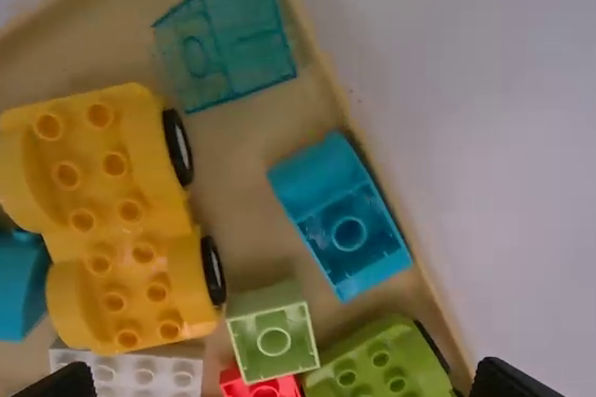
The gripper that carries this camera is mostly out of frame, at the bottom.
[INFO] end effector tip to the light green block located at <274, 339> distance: 7.5 cm
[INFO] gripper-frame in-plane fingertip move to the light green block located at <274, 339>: 0.4 cm left / 4.0 cm down
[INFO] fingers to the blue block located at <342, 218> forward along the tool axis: 7.0 cm
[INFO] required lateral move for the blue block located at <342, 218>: right
